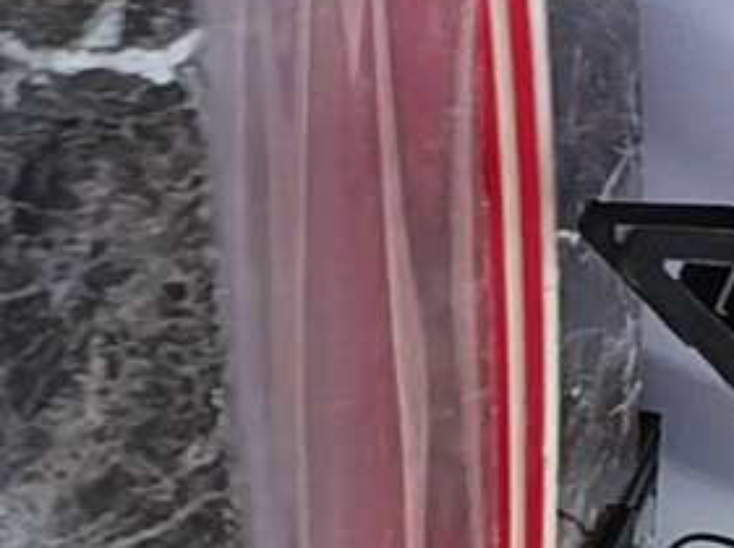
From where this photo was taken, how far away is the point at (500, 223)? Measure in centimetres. 32.8
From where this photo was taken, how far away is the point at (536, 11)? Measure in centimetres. 31.6
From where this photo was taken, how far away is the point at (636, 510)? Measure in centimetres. 63.1
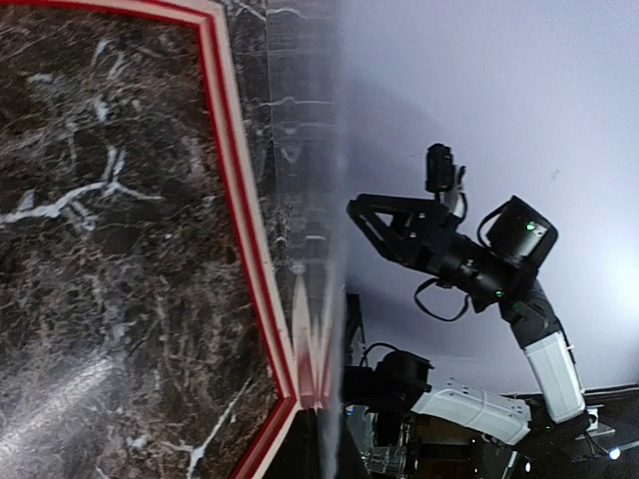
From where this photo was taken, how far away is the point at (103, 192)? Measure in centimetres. 17.9
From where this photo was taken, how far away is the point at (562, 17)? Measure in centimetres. 37.8
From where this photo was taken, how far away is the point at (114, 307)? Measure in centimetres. 18.4
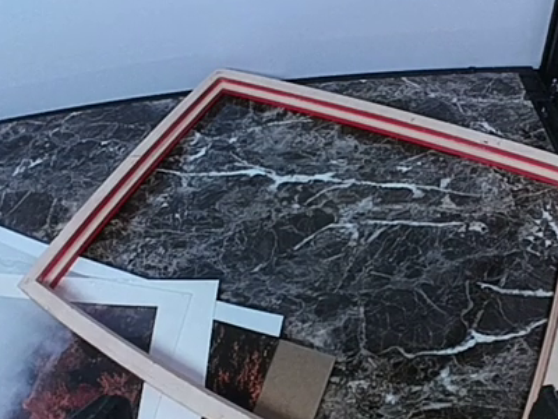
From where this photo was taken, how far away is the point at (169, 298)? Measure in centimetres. 38.9
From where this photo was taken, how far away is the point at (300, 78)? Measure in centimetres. 56.9
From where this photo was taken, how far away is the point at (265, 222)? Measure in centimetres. 42.6
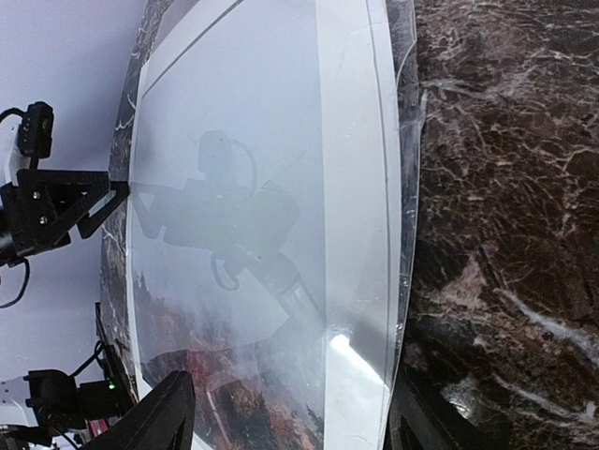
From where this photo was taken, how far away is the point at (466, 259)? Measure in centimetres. 8.2
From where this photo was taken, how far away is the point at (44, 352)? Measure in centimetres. 48.4
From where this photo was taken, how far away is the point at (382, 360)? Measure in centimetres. 9.9
